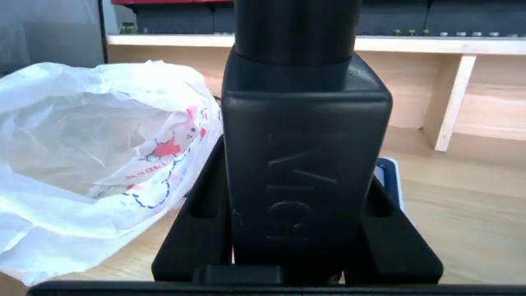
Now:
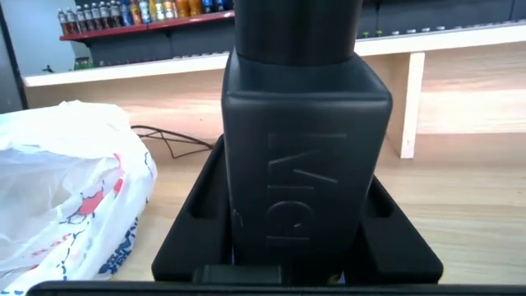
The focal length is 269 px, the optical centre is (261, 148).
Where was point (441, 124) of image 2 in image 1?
[478, 125]
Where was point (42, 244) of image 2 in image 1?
[130, 172]
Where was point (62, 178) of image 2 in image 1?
[138, 124]
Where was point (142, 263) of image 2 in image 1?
hidden
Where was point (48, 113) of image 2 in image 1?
[137, 68]
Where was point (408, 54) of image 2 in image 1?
[460, 56]
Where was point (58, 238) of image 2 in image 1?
[142, 170]
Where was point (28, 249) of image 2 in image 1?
[121, 173]
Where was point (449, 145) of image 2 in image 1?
[482, 145]
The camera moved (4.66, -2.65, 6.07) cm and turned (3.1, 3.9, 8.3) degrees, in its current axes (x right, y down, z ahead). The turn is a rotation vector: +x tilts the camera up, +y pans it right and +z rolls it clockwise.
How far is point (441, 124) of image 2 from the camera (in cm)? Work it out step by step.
In image 1: (478, 125)
Lens distortion: small
With the camera's turn undone = (478, 125) rotated by (-3.1, -3.9, -8.3) degrees = (444, 112)
Shift in y = 112 - 124 = -12 px
Pixels from centre = 112 - 148 = -36 px
Depth = (focal length * move down - pixels from centre * move ahead) / shift = (269 * (-2.65) - (-36) * 6.07) / (-12) = (-712.85 - (-218.52)) / (-12) = -494.33 / (-12) = 41.2 cm
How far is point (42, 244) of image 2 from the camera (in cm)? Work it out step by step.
In image 1: (130, 172)
Lens distortion: small
With the camera's turn undone = (130, 172) rotated by (-3.1, -3.9, -8.3) degrees = (112, 209)
Shift in x = 112 - 42 = 70 px
Pixels from centre = 112 - 261 = -149 px
Depth = (focal length * move right - pixels from centre * move ahead) / shift = (269 * 4.66 - (-149) * 6.07) / 70 = (1253.54 - (-904.43)) / 70 = 2157.97 / 70 = 30.8 cm
